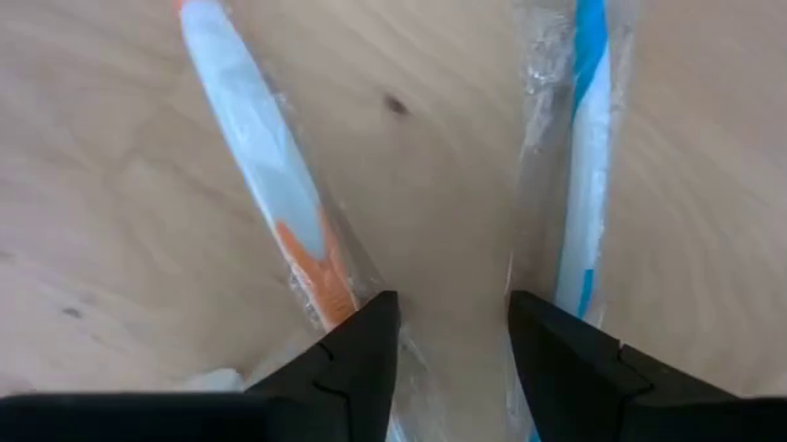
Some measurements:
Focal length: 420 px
Q1. If you covered the left half of this photo with your hand, would most of the orange wrapped toothbrush seen at (x=270, y=208) still be visible?
A1. No.

Q2. Seen from behind a backlit sign showing this photo, does the blue wrapped toothbrush seen at (x=585, y=182) appear to the left or right of the orange wrapped toothbrush seen at (x=270, y=208)?
A2. Left.

